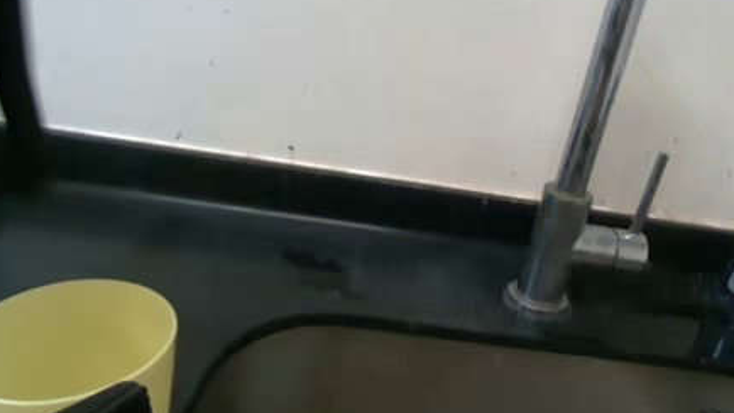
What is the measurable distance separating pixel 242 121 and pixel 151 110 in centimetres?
7.9

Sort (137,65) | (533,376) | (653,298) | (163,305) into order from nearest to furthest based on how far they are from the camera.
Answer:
(163,305)
(533,376)
(653,298)
(137,65)

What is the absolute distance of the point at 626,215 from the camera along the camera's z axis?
1.585 ft

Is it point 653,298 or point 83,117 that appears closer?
point 653,298

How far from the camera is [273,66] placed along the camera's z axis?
18.58 inches

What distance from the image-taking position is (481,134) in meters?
0.475

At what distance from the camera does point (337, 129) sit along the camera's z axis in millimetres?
487

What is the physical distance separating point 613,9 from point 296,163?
10.92 inches

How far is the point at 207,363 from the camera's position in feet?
1.087

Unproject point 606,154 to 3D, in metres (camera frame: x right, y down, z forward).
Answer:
(0.212, -0.046, 0.473)

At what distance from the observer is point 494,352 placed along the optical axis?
371mm

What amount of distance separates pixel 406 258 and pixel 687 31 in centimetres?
29.2

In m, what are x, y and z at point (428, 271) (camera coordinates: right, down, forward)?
(0.050, 0.052, 0.440)

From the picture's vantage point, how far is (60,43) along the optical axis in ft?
1.586

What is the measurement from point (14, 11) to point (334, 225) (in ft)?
1.072

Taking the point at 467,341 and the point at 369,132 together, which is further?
the point at 369,132

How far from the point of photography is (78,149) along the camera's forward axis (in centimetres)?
49.7

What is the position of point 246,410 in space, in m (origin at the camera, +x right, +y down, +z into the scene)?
(-0.065, 0.111, 0.303)

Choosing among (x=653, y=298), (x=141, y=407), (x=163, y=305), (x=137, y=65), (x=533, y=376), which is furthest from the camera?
(x=137, y=65)

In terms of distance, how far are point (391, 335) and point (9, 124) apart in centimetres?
24.9

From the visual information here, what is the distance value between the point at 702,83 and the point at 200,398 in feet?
1.464

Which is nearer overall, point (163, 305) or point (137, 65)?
point (163, 305)

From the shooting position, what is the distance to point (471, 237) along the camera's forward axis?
0.493 meters
